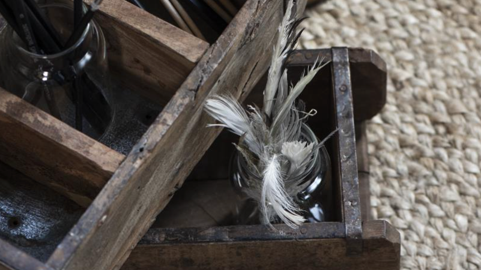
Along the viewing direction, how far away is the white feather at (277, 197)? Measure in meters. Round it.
1.03 m.
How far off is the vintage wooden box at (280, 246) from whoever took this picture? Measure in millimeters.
1056 mm.
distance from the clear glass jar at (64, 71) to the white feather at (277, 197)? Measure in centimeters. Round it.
17 cm.
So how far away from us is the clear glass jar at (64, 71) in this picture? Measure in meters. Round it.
1.00 m.
